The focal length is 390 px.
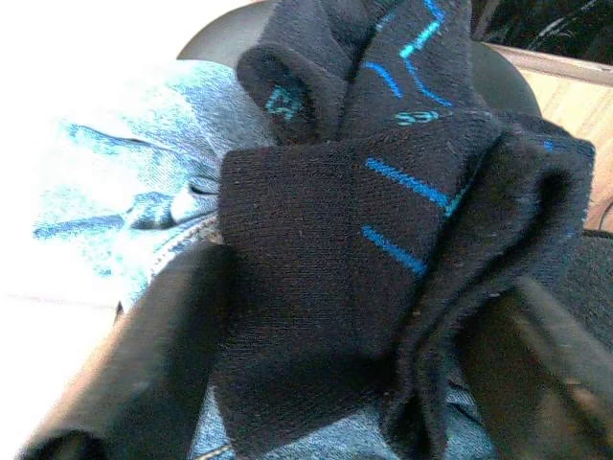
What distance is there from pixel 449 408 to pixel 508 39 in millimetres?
501

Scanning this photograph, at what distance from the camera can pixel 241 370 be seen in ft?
0.310

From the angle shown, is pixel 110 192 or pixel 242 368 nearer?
pixel 242 368

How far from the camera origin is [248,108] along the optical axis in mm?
122

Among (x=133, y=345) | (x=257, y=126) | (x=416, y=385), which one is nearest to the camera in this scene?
(x=133, y=345)

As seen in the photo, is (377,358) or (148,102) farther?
(148,102)

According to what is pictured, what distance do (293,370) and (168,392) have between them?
4.0 centimetres

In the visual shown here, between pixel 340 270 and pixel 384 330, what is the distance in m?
0.017

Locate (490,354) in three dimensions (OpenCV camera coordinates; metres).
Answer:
(0.034, 0.024, 0.072)

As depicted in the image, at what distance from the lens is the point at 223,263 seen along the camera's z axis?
0.303ft

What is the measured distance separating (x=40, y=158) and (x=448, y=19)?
0.468ft

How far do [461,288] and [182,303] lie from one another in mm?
52

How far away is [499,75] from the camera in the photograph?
0.376m

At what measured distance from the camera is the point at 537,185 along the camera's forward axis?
68 millimetres

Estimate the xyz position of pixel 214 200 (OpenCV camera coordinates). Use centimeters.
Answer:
(-2.9, -0.8, 11.7)

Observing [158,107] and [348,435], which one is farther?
[158,107]

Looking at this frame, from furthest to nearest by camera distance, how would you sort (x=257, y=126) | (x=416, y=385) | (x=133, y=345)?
1. (x=257, y=126)
2. (x=416, y=385)
3. (x=133, y=345)

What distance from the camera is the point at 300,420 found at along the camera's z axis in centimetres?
9.4

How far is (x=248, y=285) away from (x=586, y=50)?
565 millimetres

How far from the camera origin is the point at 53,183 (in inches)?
5.18

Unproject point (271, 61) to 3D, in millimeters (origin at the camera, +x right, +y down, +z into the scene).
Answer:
(-12, -49, 114)

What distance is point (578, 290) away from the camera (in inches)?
4.16

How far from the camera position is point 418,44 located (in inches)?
4.74
